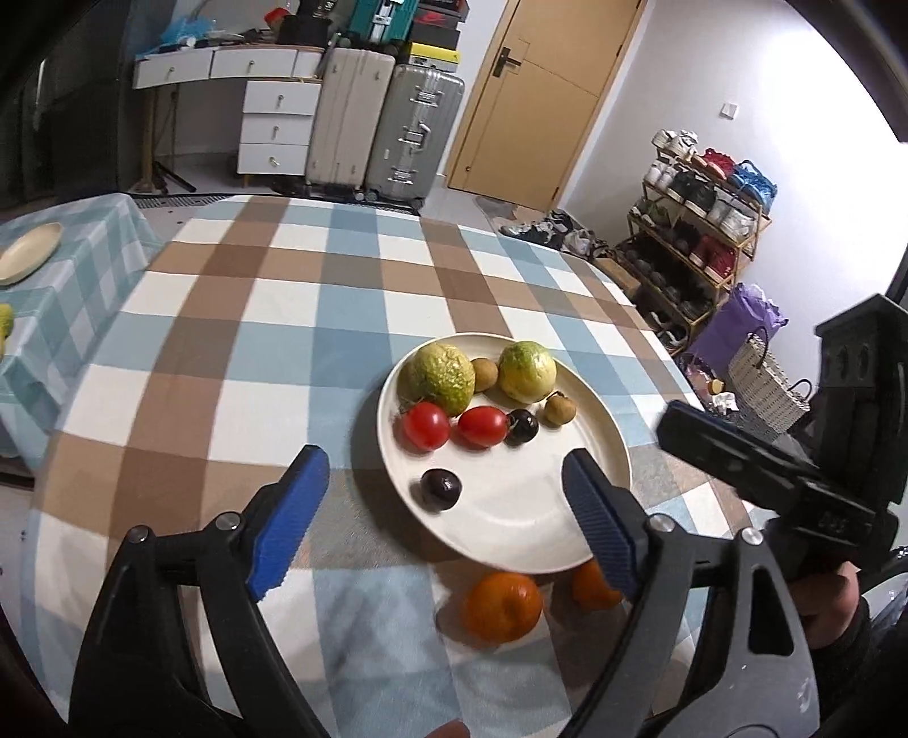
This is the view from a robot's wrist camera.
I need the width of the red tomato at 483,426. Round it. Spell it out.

four centimetres

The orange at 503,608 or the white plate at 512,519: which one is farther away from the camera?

the white plate

